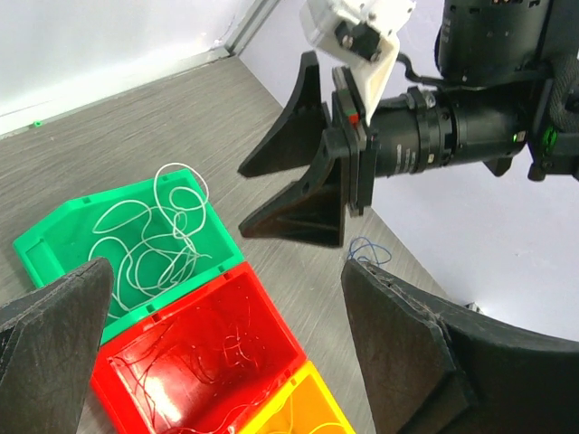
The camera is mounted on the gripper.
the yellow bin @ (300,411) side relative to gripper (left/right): right
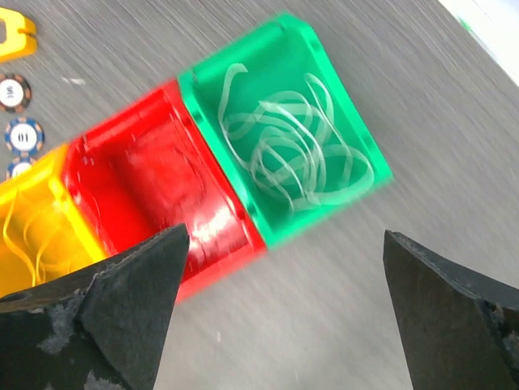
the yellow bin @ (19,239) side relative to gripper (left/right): left
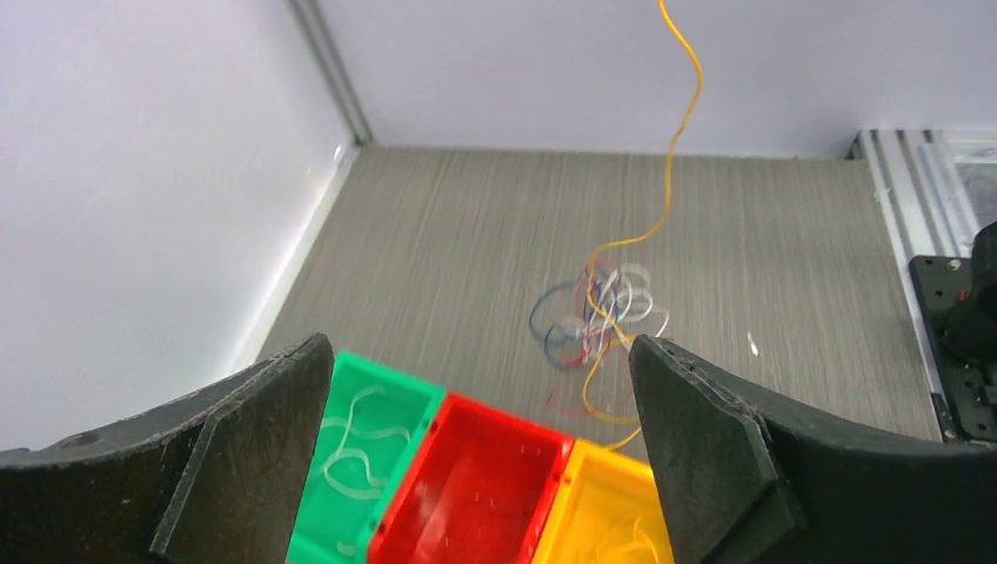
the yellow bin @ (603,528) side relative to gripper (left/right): right
